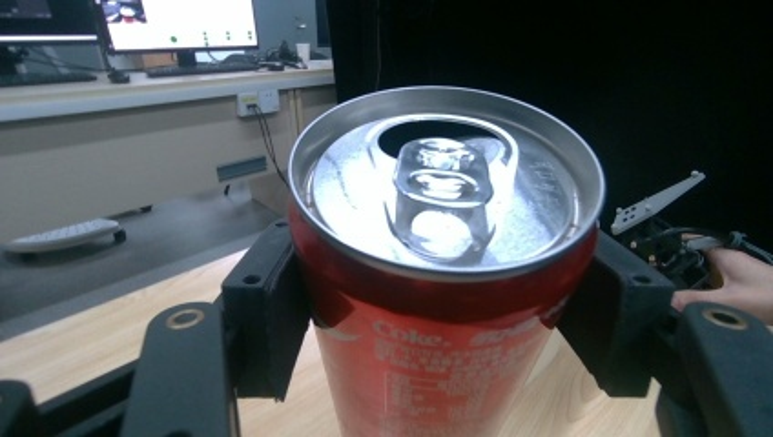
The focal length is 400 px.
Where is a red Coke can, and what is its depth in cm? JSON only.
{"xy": [447, 182], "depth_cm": 7.5}
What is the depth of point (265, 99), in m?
1.575
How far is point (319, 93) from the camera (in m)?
1.747
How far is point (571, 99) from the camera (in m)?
0.875
